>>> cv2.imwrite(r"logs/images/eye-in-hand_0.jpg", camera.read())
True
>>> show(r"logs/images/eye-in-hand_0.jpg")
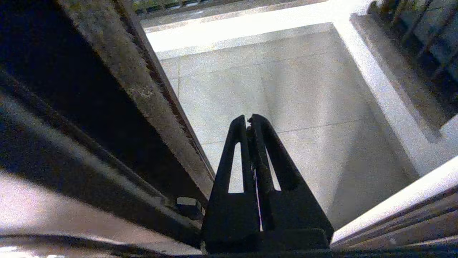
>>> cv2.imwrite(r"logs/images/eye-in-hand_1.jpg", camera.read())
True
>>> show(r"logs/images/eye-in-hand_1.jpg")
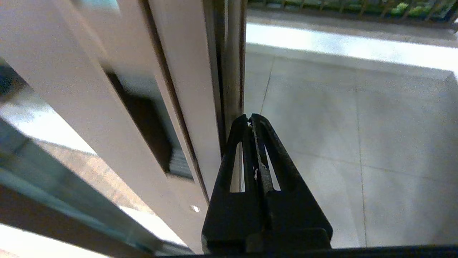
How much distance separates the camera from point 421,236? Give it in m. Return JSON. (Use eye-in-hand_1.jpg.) {"answer_m": 1.01}
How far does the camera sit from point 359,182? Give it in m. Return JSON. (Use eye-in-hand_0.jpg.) {"answer_m": 1.21}
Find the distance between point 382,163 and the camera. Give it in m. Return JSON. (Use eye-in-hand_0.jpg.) {"answer_m": 1.24}
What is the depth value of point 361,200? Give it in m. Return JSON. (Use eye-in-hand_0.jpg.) {"answer_m": 1.17}
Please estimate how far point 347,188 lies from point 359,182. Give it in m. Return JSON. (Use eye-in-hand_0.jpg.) {"answer_m": 0.07}
